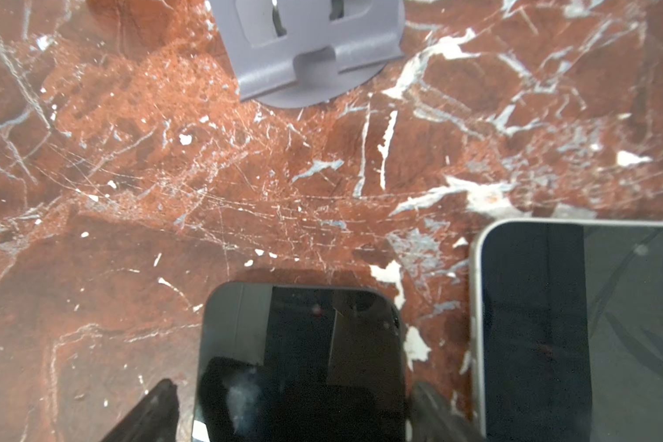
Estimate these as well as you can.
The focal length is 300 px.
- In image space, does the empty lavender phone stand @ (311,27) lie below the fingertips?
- No.
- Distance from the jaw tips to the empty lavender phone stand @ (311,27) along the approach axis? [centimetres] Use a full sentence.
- Along the tool axis, the empty lavender phone stand @ (311,27) sits beyond the tool tip by 5.4 centimetres.
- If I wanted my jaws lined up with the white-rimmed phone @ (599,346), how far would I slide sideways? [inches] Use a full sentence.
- Lining my fingers up with the white-rimmed phone @ (599,346) takes a sideways move of 3.6 inches right.
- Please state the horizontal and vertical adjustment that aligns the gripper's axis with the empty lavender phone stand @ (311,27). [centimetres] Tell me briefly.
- You'd move 0.9 centimetres right and 9.8 centimetres up.
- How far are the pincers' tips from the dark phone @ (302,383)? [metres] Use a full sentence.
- Measured from the fingertips, the dark phone @ (302,383) is 0.008 metres away.
